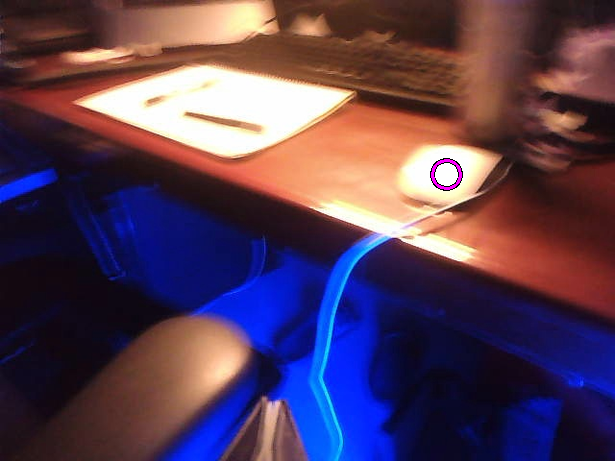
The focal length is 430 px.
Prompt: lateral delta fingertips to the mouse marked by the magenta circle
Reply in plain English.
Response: Estimate: 12.5 cm right.

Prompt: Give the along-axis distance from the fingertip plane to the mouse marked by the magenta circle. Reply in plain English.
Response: That'd be 30.8 cm.

